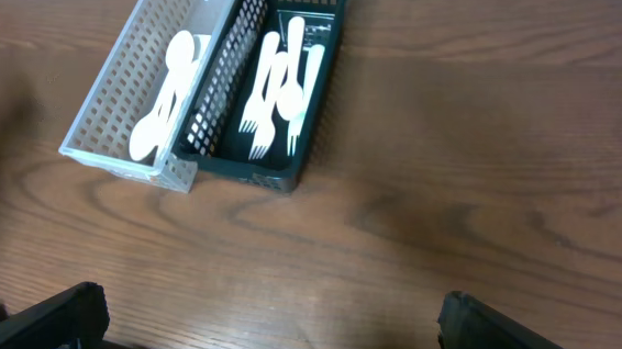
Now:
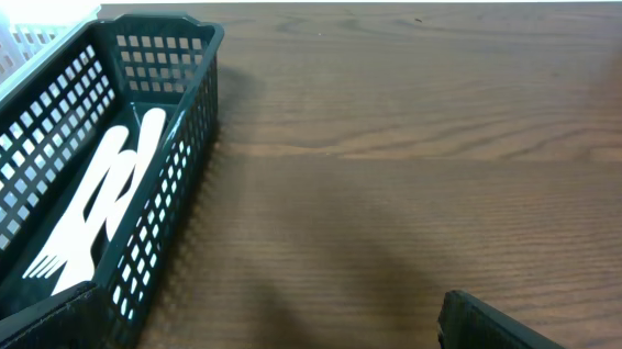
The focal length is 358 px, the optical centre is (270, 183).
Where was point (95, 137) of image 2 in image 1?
[257, 40]
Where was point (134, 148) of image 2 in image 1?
[285, 50]
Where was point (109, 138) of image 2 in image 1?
[267, 42]
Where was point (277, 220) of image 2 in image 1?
[383, 105]
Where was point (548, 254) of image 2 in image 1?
[572, 138]
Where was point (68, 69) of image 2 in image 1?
out of view
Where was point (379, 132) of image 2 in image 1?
[470, 38]
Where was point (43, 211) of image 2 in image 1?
[238, 93]
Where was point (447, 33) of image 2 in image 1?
out of view
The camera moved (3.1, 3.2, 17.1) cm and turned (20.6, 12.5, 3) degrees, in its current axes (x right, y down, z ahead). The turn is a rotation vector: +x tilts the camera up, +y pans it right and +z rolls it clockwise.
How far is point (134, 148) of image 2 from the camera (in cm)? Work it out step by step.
In image 1: (285, 50)
Lens distortion: small
Without the rotation = (285, 50) rotated by (-20.6, -12.5, -3) degrees = (204, 185)
Shift in x = 204 - 134 = 70 px
Pixels from centre = 204 - 270 = -66 px
Depth = (focal length · move right - pixels from centre · move ahead) / shift = (358 · 3.1 - (-66) · 17.1) / 70 = (1109.8 - (-1128.6)) / 70 = 2238.4 / 70 = 32.0 cm
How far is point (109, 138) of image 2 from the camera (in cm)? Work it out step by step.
In image 1: (267, 42)
Lens distortion: small
Without the rotation = (267, 42) rotated by (-20.6, -12.5, -3) degrees = (186, 178)
Shift in x = 186 - 109 = 77 px
Pixels from centre = 186 - 270 = -84 px
Depth = (focal length · move right - pixels from centre · move ahead) / shift = (358 · 3.1 - (-84) · 17.1) / 77 = (1109.8 - (-1436.4)) / 77 = 2546.2 / 77 = 33.1 cm
